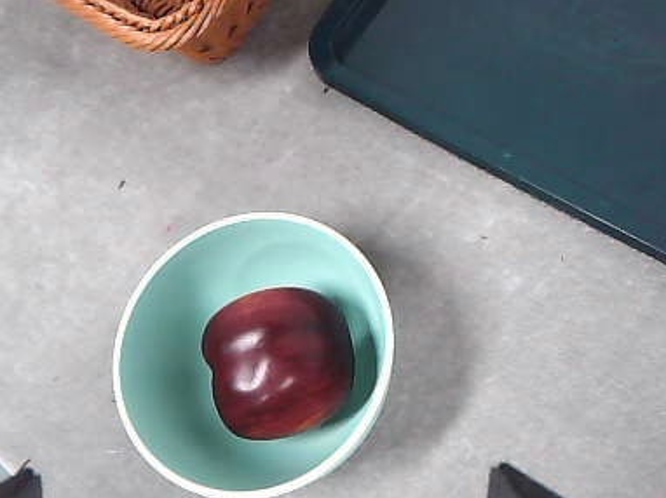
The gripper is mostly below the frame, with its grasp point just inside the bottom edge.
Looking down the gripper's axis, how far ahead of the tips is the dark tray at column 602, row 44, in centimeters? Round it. Around 28 centimeters
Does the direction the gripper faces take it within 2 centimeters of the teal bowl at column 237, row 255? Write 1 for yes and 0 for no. 0
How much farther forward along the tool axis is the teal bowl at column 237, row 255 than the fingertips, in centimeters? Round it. Around 23 centimeters
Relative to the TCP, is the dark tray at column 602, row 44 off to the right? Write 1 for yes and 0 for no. 1
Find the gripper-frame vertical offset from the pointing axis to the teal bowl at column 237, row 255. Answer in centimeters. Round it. Down 3 centimeters
